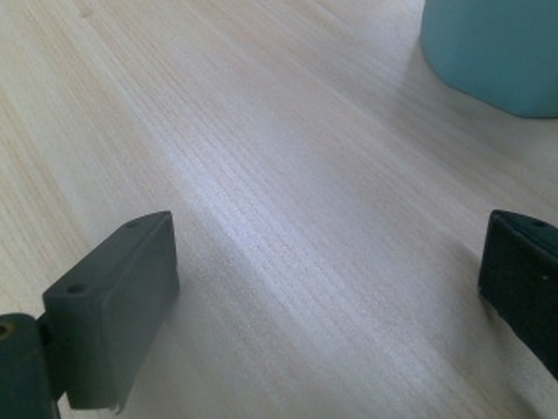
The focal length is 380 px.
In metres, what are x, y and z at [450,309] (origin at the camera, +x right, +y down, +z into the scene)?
(0.045, 0.026, 0.098)

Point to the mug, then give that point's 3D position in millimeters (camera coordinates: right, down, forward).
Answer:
(537,53), at (74, -45, 105)

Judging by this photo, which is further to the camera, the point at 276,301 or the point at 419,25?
the point at 419,25

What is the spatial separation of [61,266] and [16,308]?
15mm

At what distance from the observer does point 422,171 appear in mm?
118

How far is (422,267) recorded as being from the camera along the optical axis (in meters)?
0.10

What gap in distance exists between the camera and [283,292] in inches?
4.04

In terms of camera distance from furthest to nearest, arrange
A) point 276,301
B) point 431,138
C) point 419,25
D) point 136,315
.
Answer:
point 419,25, point 431,138, point 276,301, point 136,315

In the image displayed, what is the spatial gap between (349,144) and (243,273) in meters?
0.06

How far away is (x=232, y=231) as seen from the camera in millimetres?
112

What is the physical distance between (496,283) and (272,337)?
5.4 cm

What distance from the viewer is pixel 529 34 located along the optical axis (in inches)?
4.04

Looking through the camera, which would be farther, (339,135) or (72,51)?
(72,51)

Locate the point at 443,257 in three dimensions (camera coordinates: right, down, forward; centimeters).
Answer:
(4.6, 1.3, 10.5)

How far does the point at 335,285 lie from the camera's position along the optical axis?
0.337 ft

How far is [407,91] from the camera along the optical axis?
0.442 ft

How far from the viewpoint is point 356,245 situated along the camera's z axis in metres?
0.11

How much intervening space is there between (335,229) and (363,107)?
0.05 metres
